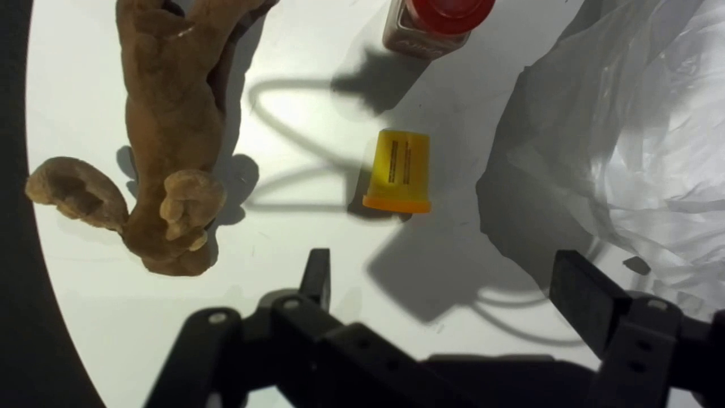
Find the true width of the small yellow tub at (401, 169).
A. 0.021 m B. 0.042 m

B

Tell me the distance between the camera and the brown plush moose at (173, 107).
A. 0.231 m B. 0.147 m

A

What's your best estimate of how long the small yellow tub at (401, 169) is?
A. 0.030 m B. 0.021 m C. 0.042 m D. 0.059 m

D

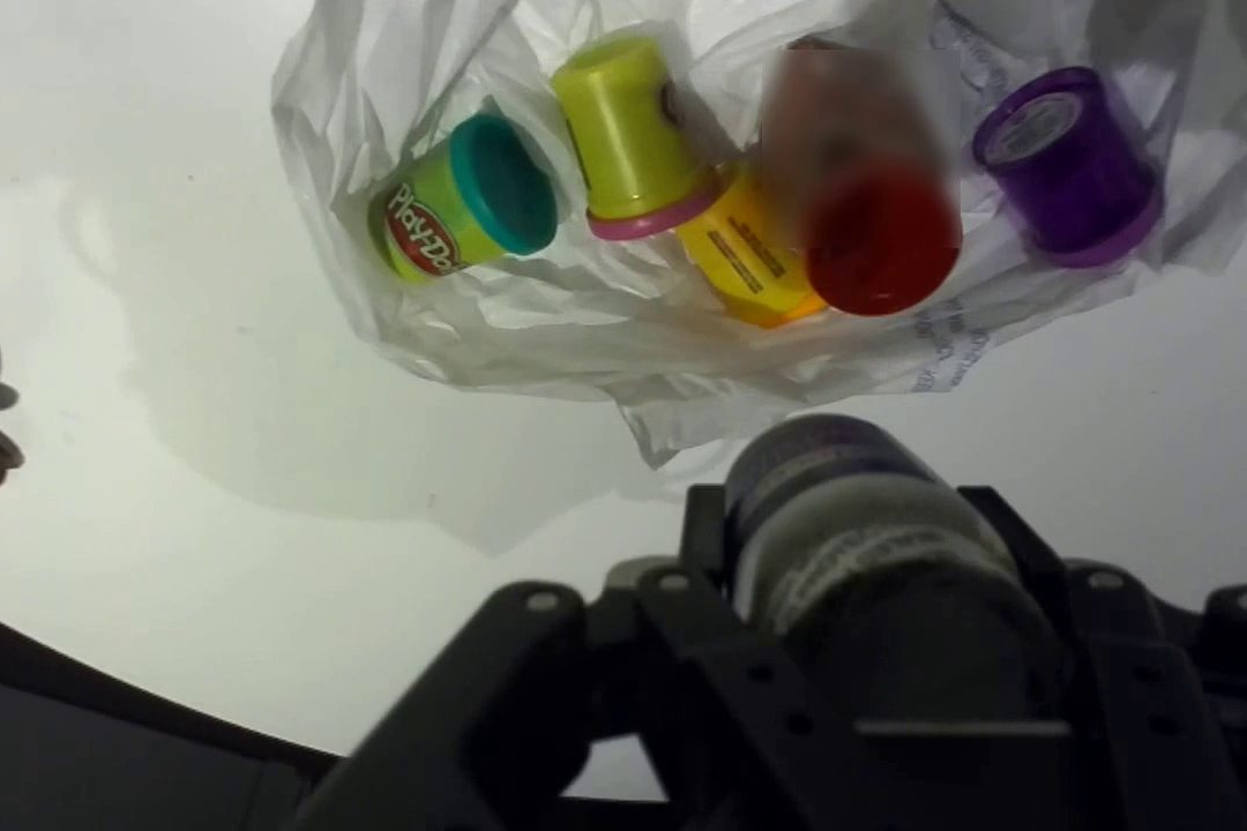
Tell me the distance between the camera and the yellow-green cup at (629, 139).
A. 0.565 m B. 1.167 m C. 0.274 m

C

What's your best estimate of how long the purple cup at (1072, 169) is?
A. 0.125 m B. 0.031 m C. 0.063 m D. 0.016 m

C

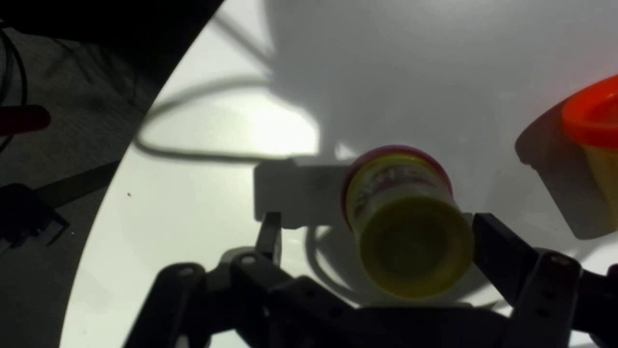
Tell me the distance between the camera and the pink-rimmed tub at (412, 241).
A. 0.121 m B. 0.059 m

A

